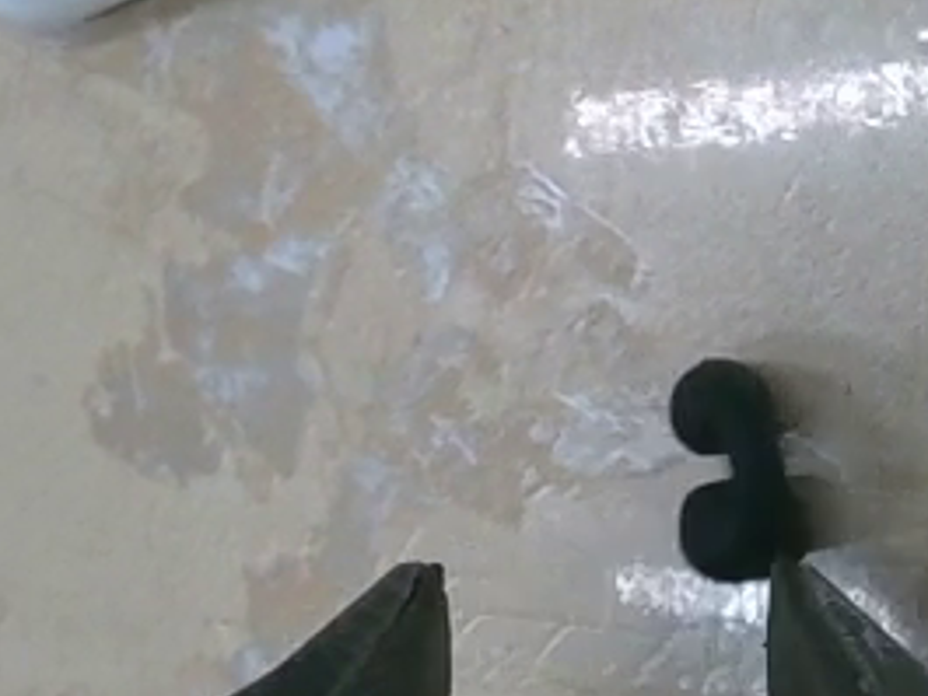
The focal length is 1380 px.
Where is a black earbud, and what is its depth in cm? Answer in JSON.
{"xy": [740, 522], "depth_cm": 17.0}
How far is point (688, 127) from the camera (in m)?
0.174
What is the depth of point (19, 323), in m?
0.265
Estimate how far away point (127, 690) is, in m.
0.259
